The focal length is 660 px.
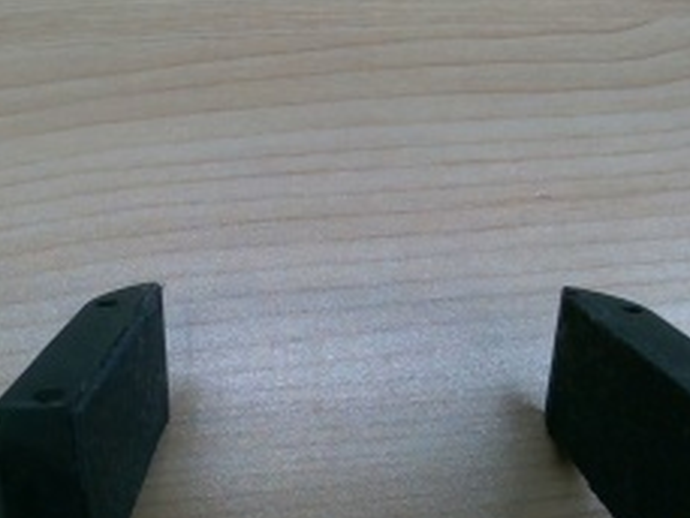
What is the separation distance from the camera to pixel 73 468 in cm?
6.2

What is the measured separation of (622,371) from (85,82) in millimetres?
121

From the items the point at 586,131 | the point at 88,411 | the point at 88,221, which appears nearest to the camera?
the point at 88,411

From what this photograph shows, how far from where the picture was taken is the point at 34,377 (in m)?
0.07

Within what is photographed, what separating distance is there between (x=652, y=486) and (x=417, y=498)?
1.43 inches

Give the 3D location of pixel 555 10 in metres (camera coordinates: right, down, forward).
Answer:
(0.051, -0.060, 0.166)

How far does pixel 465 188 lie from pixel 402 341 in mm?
37

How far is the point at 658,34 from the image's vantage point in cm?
16.3

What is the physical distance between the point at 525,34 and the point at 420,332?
3.34 inches

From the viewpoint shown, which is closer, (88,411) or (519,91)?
(88,411)

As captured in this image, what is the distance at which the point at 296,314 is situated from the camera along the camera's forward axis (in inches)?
4.50

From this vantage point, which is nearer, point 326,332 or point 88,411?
point 88,411

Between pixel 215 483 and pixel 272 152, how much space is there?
0.07m

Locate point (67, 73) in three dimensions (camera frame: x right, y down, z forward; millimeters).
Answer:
(-62, -41, 143)

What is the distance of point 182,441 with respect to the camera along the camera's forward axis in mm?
100

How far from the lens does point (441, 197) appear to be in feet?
0.43

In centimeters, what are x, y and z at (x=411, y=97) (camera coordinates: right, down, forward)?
(1.4, -3.5, 14.6)

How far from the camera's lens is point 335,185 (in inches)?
5.16

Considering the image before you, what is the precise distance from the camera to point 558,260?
0.12 m

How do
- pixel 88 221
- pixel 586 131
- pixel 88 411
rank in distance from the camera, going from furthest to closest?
pixel 586 131
pixel 88 221
pixel 88 411

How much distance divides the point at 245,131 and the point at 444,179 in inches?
1.66

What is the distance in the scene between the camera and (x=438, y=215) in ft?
0.42

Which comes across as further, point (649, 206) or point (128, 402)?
point (649, 206)
